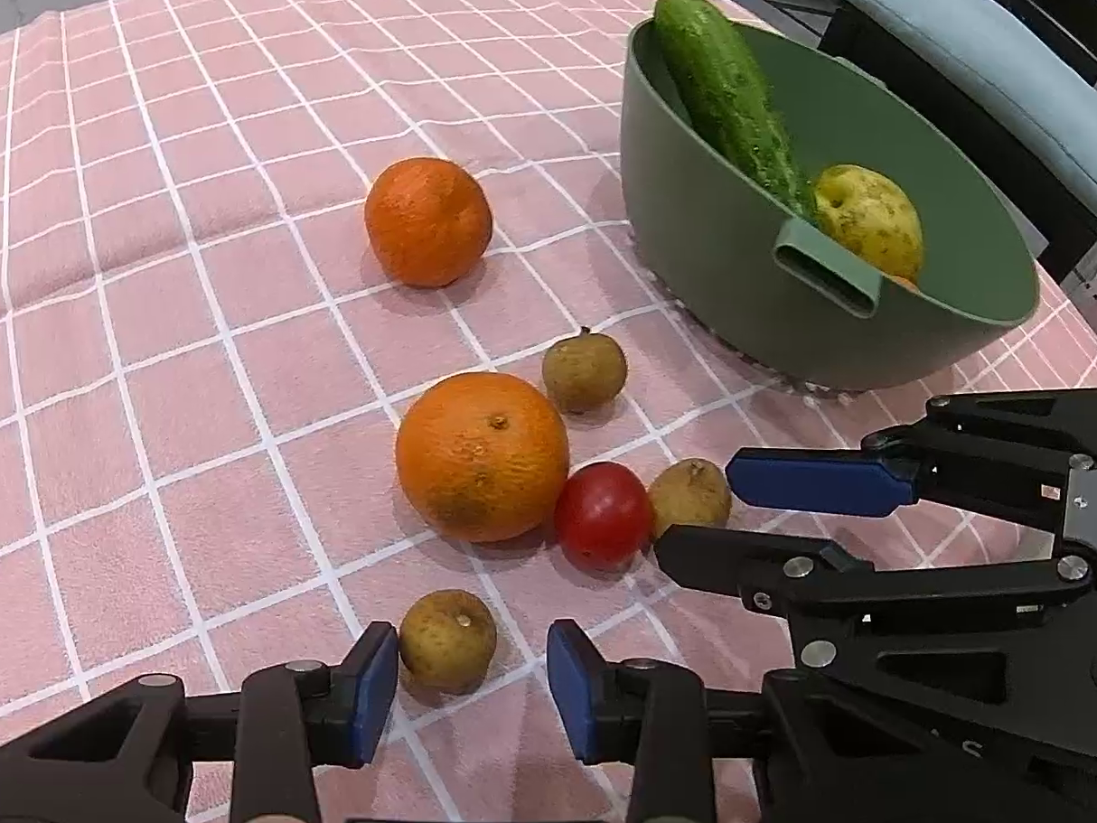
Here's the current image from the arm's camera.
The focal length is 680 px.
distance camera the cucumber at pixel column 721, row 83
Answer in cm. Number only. 21.5
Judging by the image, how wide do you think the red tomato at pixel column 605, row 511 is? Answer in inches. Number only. 1.1
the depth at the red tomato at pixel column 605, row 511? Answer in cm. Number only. 17.9
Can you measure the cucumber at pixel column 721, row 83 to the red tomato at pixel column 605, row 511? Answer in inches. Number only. 6.9
